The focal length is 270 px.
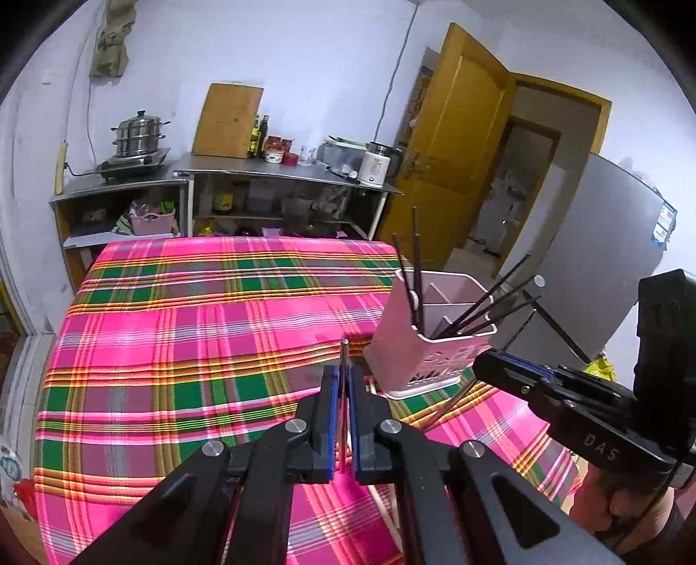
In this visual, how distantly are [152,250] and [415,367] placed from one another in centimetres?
54.2

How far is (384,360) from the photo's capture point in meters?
0.349

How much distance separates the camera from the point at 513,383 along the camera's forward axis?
0.422 feet

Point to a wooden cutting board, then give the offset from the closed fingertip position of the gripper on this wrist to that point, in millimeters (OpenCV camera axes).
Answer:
(226,121), offset (-646, -1034, 976)

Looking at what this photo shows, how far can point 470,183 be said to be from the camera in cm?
171.4

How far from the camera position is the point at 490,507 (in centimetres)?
4.2

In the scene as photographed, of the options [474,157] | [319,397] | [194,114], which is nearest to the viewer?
[319,397]

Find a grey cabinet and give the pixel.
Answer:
(609, 243)

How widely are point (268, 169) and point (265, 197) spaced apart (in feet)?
1.057

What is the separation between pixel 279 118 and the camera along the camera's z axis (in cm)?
126.2

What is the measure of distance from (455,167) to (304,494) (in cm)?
193.5

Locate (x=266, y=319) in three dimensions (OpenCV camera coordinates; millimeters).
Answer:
(-119, 23, 390)

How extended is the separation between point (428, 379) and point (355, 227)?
1.478 metres

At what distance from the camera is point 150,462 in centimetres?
17.9

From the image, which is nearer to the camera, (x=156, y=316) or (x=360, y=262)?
(x=156, y=316)

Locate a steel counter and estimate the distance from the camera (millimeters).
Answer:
(283, 172), 1148 millimeters

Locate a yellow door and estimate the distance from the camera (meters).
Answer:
[452,147], 1.435 meters

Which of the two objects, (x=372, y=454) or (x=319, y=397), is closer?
(x=372, y=454)

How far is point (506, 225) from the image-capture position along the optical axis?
3529 mm

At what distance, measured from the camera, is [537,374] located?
12.2cm

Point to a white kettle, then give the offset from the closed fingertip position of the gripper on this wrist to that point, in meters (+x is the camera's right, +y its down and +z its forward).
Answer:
(377,167), offset (0.169, -0.748, 1.128)

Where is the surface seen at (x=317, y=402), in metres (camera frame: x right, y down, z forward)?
(-0.010, 0.036, 0.093)

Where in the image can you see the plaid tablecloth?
[173,347]
